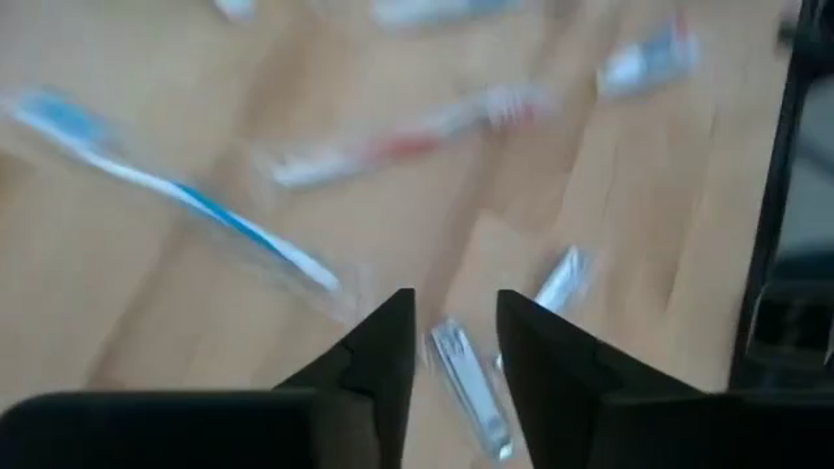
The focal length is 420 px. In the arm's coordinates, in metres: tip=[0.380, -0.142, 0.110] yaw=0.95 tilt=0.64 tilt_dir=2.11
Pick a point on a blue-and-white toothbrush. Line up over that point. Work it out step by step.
Blue-and-white toothbrush: at (44, 111)
Where the gripper would land: (376, 325)
Error right in the picture ≈ -0.156 m
Error up in the picture ≈ 0.095 m
Picture right, in the arm's axes = (cos(yaw), sin(yaw)) = (cos(0.95), sin(0.95)) = (0.582, 0.813)
Picture up, in the arm's axes = (-sin(yaw), cos(yaw)) = (-0.813, 0.582)
Move = error right × picture right + error up × picture up = -0.156 × (0.582, 0.813) + 0.095 × (-0.813, 0.582) = (-0.168, -0.072) m
Goal = tip + move = (0.380, -0.142) + (-0.168, -0.072) = (0.212, -0.214) m
Length of the move = √((-0.168)² + (-0.072)²) = 0.183 m
Lined up before moving (within 0.02 m)? 0.183 ≥ 0.02, so no
